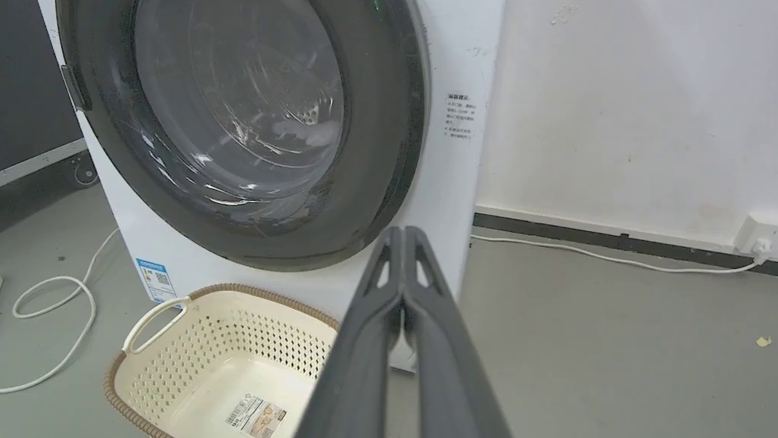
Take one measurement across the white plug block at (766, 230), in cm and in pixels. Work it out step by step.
Real size ≈ 10.1 cm
Endpoints: (761, 255), (770, 214)
Size in pixels = √((770 − 761)² + (255 − 214)²) = 42 px
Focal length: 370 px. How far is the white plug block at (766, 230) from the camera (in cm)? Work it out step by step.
Depth = focal length × real size ÷ size in pixels = 370 × 10.1 ÷ 42 = 89.0 cm
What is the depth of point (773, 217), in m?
0.854
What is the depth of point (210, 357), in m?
0.645
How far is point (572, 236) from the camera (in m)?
1.004
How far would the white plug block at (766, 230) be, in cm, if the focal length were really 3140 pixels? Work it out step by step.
Depth = focal length × real size ÷ size in pixels = 3140 × 10.1 ÷ 42 = 755.1 cm
